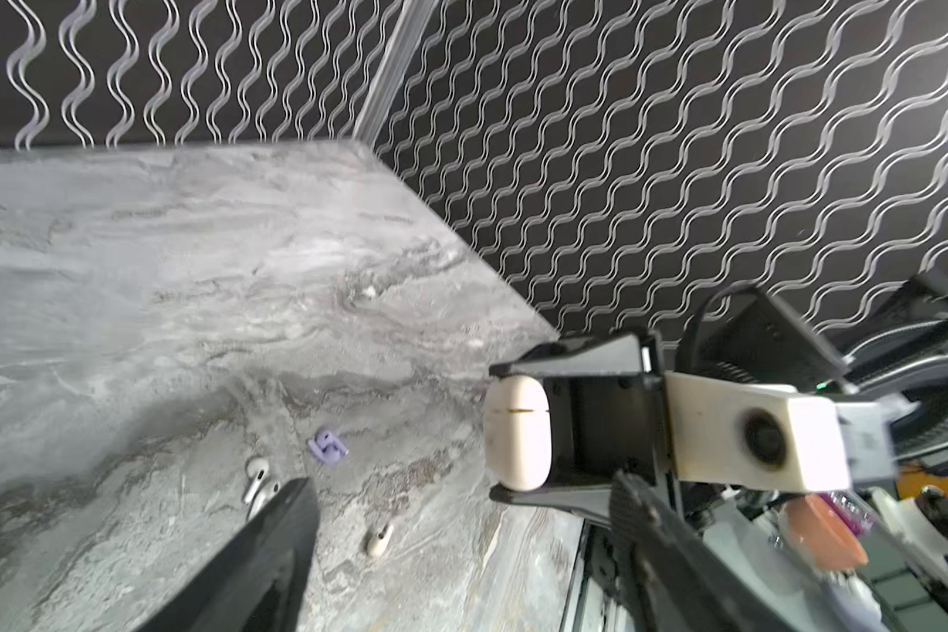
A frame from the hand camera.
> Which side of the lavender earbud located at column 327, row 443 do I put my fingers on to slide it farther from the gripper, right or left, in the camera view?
right
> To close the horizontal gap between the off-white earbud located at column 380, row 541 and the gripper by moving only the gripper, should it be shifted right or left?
left
